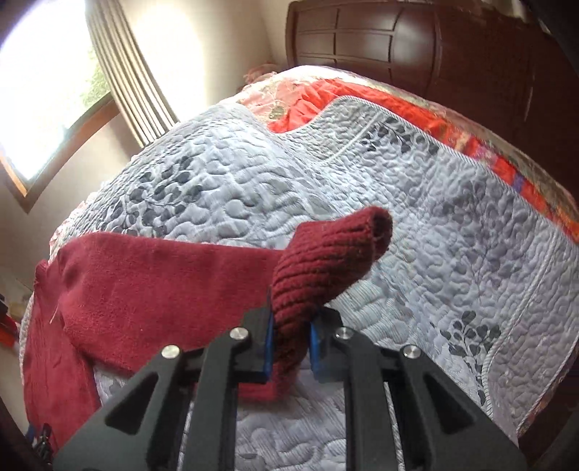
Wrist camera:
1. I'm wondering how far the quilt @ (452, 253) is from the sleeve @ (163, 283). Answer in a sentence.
distance from the sleeve @ (163, 283) to the quilt @ (452, 253) is roughly 0.392 meters
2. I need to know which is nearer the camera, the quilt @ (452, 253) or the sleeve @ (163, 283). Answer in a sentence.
Of the quilt @ (452, 253) and the sleeve @ (163, 283), the one in front from the camera's view is the sleeve.
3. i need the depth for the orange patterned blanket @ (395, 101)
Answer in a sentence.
The orange patterned blanket @ (395, 101) appears at a camera distance of 0.406 meters.
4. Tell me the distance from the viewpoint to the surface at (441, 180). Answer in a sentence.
From the lens, the surface at (441, 180) is about 0.325 meters away.
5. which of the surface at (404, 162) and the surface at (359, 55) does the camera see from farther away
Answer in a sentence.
Between the surface at (359, 55) and the surface at (404, 162), the one that lies farther from the camera is the surface at (359, 55).
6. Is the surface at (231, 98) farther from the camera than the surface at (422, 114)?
yes
